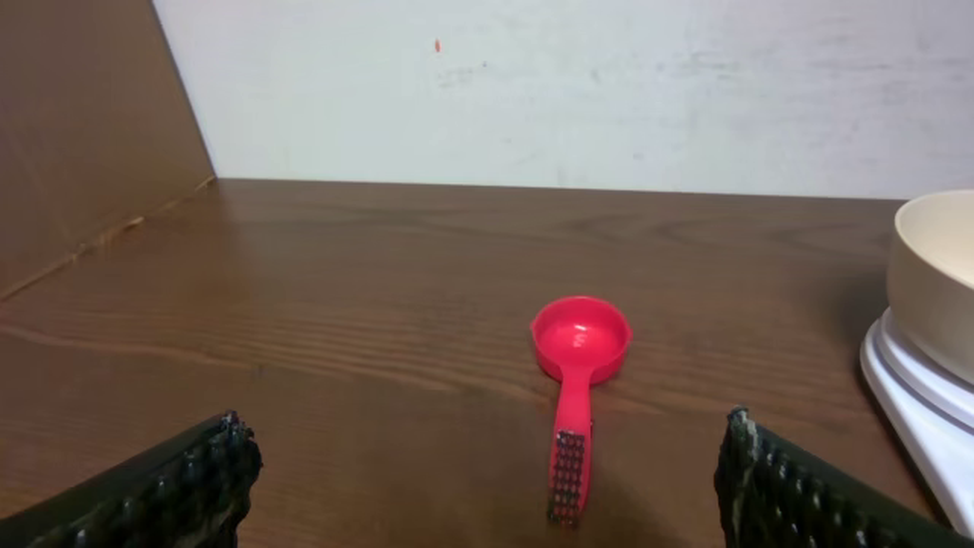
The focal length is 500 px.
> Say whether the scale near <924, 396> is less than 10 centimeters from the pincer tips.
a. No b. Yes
a
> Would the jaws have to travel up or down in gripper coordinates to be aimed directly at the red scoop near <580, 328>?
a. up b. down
b
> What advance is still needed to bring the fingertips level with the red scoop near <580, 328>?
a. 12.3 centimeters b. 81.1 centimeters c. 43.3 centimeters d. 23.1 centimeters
d
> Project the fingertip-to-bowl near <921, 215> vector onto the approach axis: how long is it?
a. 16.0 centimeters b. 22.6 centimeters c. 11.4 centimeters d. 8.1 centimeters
b
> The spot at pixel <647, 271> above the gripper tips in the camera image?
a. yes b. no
a
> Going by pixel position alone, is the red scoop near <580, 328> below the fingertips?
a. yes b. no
b
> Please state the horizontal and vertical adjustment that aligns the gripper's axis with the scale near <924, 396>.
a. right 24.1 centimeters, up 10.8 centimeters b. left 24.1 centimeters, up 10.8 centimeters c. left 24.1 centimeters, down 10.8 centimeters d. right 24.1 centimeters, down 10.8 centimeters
d
